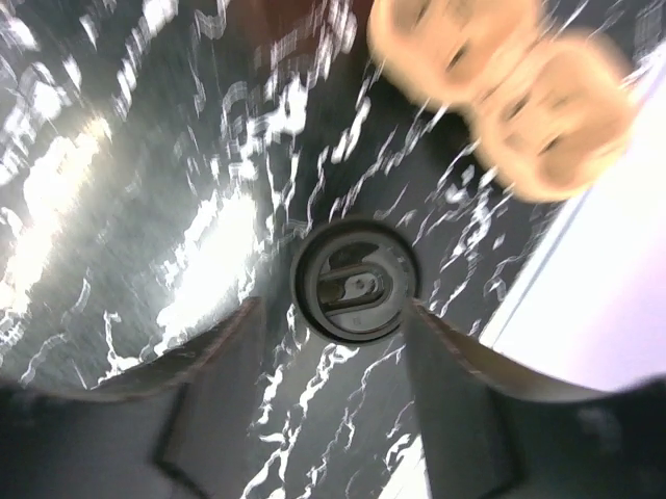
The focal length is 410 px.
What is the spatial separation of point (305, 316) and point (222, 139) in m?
0.169

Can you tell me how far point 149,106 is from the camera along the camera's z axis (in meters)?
0.324

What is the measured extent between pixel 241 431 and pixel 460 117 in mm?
328

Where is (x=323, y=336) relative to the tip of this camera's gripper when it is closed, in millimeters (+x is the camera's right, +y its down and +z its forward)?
(-7, 35, 121)

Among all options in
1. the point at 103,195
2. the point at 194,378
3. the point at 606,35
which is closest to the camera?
the point at 194,378

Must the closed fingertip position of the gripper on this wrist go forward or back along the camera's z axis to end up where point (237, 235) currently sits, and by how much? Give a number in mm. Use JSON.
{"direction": "forward", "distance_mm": 201}

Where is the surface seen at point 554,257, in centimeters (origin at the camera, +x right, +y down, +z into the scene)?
(21.3, 0.3, 39.7)

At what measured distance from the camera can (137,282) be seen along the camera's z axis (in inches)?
13.56

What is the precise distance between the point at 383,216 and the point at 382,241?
0.363ft

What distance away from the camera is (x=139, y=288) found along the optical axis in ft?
1.133

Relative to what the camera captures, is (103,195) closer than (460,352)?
No

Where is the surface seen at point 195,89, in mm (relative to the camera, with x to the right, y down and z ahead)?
(-115, -133, 327)

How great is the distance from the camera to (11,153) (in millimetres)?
316

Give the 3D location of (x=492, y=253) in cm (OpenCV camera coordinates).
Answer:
(14.7, -0.1, 38.5)

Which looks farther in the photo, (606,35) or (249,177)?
(606,35)

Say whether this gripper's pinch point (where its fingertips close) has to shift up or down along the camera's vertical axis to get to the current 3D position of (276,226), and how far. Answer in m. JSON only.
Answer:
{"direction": "up", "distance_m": 0.043}

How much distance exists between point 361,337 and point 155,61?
0.267 metres

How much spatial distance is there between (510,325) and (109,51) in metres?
0.425

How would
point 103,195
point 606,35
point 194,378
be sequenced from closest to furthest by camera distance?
point 194,378
point 103,195
point 606,35

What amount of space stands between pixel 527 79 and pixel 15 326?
45.0 centimetres

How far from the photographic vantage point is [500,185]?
1.231 feet

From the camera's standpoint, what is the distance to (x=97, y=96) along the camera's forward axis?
318mm

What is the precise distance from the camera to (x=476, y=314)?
392mm

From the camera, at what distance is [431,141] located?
1.182 feet

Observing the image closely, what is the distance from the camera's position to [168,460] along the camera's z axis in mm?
65

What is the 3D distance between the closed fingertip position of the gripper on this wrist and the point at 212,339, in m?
0.055

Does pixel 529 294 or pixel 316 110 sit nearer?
pixel 316 110
